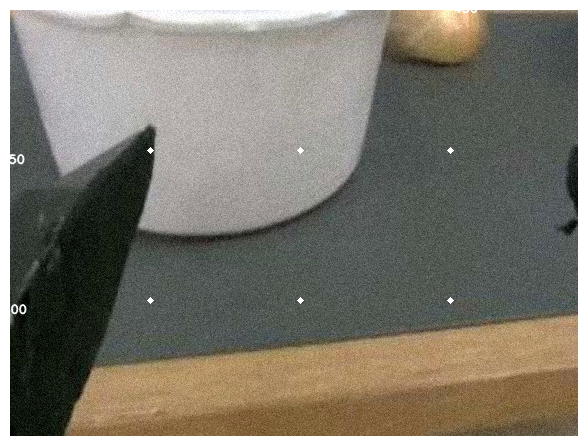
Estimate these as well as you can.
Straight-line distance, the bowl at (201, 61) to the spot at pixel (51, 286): 14.9 cm.
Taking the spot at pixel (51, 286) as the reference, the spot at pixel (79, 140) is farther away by 17.8 cm.
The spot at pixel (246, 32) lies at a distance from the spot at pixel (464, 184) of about 16.5 cm.
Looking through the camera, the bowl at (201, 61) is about 22.6 cm away.
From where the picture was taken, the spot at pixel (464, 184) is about 32.4 cm away.
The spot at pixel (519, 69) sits 46.2 cm from the camera.
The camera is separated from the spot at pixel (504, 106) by 40.6 cm.
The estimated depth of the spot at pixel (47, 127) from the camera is 28.9 cm.
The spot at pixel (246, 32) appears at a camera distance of 22.2 cm.
